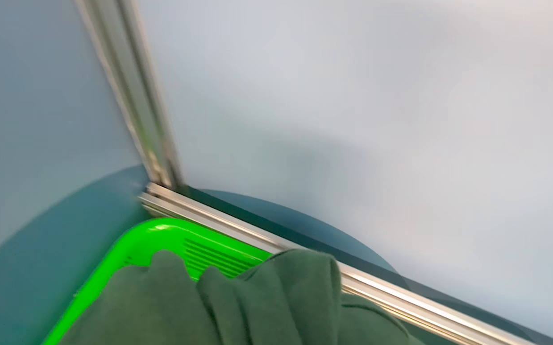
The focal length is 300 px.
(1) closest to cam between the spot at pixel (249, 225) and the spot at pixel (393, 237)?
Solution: I'd say the spot at pixel (393, 237).
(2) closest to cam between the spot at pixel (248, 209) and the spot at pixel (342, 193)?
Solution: I'd say the spot at pixel (342, 193).
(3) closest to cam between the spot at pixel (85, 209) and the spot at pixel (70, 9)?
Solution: I'd say the spot at pixel (70, 9).
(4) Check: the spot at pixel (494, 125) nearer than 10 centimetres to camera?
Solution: no
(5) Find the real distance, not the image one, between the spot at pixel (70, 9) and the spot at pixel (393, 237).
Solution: About 39 centimetres, straight-line.
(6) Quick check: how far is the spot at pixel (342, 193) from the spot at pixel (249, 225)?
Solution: About 15 centimetres, straight-line.
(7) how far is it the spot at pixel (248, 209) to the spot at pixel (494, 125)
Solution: Roughly 33 centimetres in a straight line.
